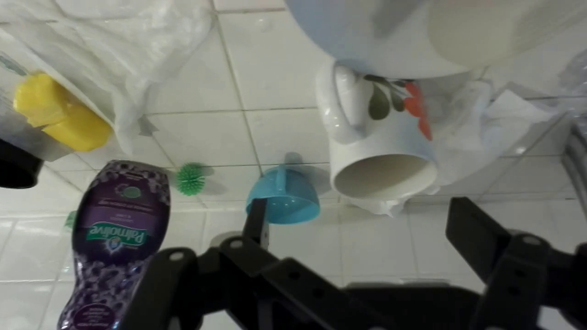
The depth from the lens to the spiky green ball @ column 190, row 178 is 17.0 in.
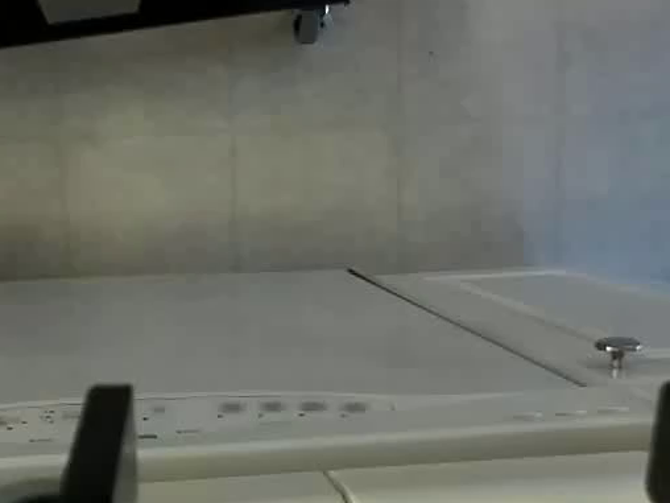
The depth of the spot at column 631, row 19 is 53.1 in.
